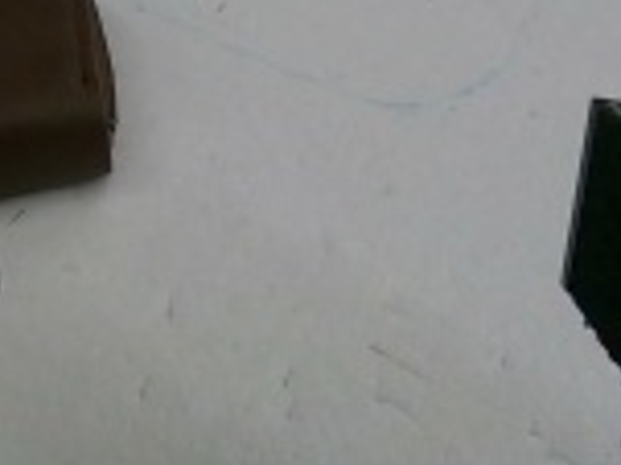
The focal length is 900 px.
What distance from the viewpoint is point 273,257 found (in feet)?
0.643

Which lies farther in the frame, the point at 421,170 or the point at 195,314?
the point at 421,170

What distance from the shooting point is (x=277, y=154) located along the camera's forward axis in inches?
8.44

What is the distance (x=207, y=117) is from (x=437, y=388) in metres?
0.087

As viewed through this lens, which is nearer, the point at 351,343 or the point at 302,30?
the point at 351,343

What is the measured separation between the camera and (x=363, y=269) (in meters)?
0.196

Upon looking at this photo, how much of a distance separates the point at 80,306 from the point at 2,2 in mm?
72

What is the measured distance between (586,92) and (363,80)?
0.057m

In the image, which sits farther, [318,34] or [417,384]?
[318,34]

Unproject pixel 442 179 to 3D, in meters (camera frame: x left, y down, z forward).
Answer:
(-0.030, -0.013, 0.215)

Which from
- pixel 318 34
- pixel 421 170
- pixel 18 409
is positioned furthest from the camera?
pixel 318 34

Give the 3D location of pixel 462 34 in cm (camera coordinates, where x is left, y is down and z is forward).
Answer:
(-4.1, -5.4, 24.8)

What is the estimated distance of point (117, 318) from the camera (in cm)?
18.2

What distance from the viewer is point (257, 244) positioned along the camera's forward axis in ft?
0.648

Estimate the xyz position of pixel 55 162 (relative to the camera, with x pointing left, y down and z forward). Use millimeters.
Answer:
(56, -15, 190)

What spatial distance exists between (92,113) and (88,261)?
32mm

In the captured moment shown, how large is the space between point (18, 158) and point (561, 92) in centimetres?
13.8

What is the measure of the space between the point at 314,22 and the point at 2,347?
12.4 centimetres

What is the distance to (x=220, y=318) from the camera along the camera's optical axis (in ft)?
0.606

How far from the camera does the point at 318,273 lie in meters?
0.195

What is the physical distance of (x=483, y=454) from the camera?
0.174 m

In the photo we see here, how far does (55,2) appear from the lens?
0.195 metres

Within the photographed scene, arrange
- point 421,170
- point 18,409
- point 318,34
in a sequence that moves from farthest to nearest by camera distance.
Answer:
point 318,34, point 421,170, point 18,409
